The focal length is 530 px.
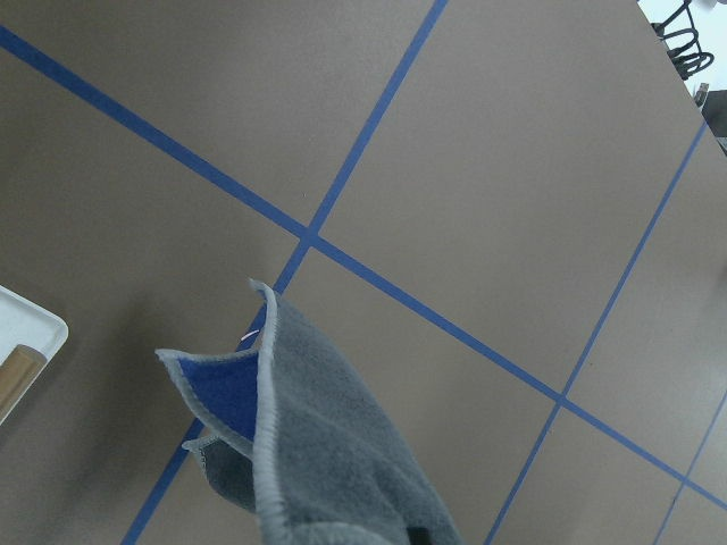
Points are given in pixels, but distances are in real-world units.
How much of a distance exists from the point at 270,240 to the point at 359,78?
14.3 cm

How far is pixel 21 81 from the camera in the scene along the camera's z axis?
301mm

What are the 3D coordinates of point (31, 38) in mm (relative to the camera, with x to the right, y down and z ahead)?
(-190, -136, 300)

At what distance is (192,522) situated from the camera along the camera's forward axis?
1.358 feet

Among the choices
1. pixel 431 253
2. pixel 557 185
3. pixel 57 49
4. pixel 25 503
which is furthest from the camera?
pixel 557 185

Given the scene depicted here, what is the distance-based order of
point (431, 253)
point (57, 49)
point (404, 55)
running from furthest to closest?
point (431, 253) → point (404, 55) → point (57, 49)

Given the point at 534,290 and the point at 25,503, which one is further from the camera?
the point at 534,290

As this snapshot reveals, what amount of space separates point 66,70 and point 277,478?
0.289 metres

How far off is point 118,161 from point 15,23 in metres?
0.090

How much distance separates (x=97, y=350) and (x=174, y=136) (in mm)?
151

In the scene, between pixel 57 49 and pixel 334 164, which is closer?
pixel 57 49

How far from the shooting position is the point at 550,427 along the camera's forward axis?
631 millimetres

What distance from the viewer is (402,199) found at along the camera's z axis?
0.454 m

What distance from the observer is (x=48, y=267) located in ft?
1.076

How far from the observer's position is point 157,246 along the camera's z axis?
0.359 m

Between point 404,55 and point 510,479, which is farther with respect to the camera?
point 510,479

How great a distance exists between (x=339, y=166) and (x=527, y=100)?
213 mm

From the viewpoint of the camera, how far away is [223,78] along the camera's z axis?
35.8 cm

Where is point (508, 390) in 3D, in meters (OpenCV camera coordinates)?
(0.157, 0.125, 0.577)

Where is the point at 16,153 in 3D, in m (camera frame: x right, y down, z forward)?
(-0.203, -0.071, 0.308)

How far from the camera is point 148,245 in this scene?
1.167ft

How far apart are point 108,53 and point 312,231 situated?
18.0 centimetres

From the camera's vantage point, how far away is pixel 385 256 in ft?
1.501
